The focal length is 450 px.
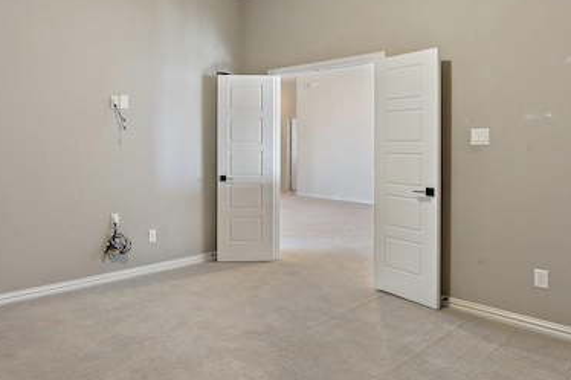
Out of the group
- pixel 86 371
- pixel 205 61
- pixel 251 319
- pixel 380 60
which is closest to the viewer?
pixel 86 371

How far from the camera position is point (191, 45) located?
15.0 ft

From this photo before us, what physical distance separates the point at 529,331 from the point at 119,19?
407cm

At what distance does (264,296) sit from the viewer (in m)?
3.83

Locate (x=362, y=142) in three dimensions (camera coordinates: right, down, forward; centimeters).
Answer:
(165, -110, 1043)

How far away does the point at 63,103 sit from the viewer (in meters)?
3.52

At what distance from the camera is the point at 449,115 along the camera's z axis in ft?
12.4

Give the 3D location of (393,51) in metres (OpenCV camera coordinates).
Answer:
(0.91, -1.23, 4.03)

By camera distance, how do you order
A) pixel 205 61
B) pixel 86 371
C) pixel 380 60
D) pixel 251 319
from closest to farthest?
pixel 86 371
pixel 251 319
pixel 380 60
pixel 205 61

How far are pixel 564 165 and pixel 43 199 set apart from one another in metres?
3.83

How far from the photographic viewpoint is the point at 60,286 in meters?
3.62

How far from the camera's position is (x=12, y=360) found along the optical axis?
2.45m

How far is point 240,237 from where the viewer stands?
4944mm

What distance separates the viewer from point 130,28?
13.0ft

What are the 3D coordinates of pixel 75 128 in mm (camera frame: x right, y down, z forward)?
(-1829, -528, 3626)

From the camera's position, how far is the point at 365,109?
10356 millimetres

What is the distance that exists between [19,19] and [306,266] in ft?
11.7

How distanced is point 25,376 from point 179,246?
2.39 metres

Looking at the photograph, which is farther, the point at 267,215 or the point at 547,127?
the point at 267,215

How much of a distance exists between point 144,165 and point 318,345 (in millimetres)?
2332

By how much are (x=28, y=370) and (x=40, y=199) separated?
1.53 m

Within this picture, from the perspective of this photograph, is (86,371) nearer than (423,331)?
Yes
